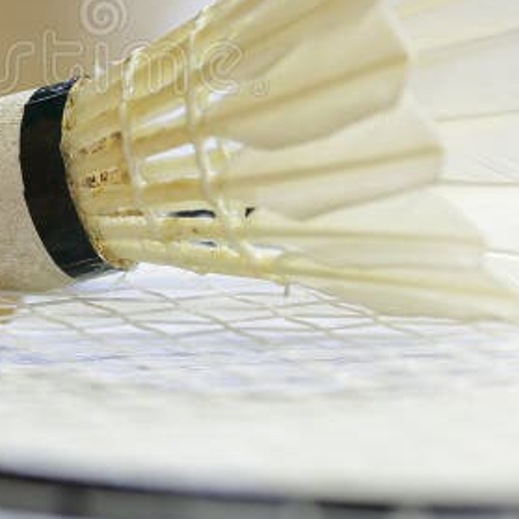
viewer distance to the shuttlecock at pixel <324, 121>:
391 millimetres
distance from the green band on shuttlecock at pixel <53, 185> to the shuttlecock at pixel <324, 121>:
50 millimetres
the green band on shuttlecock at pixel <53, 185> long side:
25 millimetres
